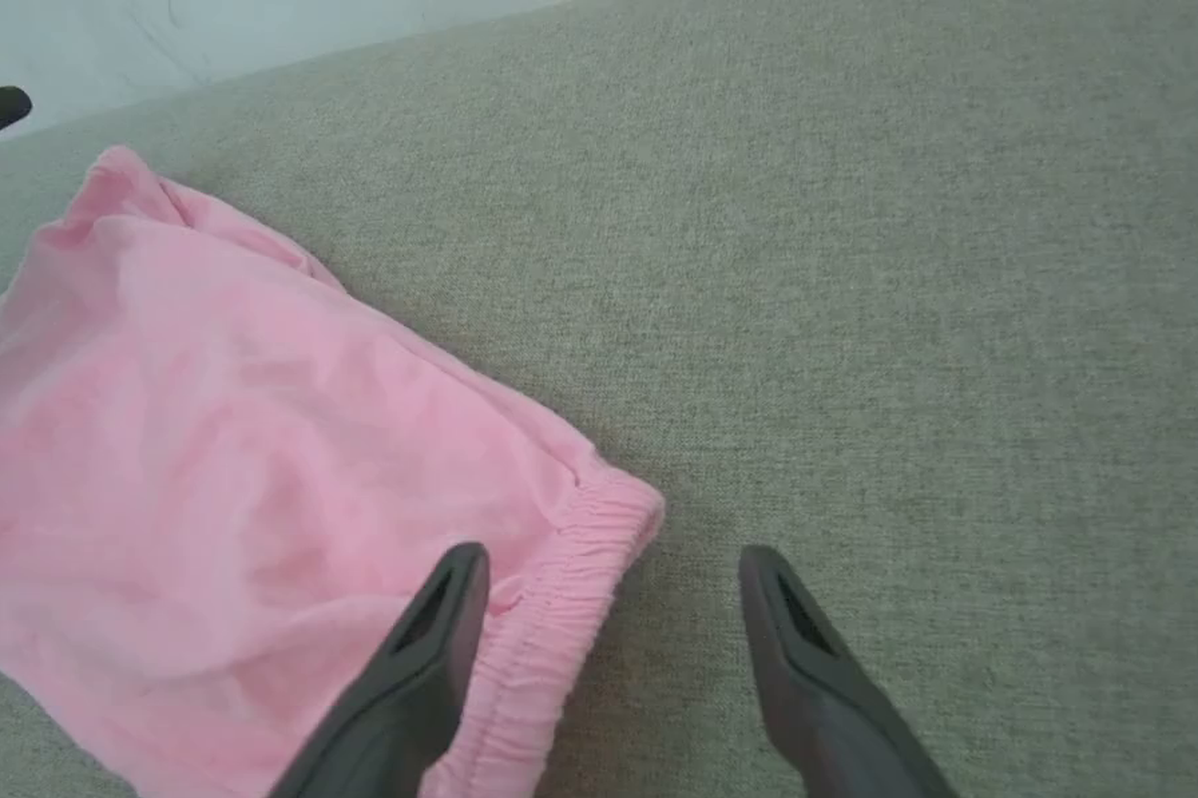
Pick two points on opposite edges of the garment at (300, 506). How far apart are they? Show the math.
Actual size ≈ 13.9 cm
Opposite edges: (123, 776), (413, 335)
Apparent size = √((413 − 123)² + (776 − 335)²) = 528 px
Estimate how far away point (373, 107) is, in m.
0.30
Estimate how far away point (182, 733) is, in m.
0.16
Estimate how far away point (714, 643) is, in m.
0.16
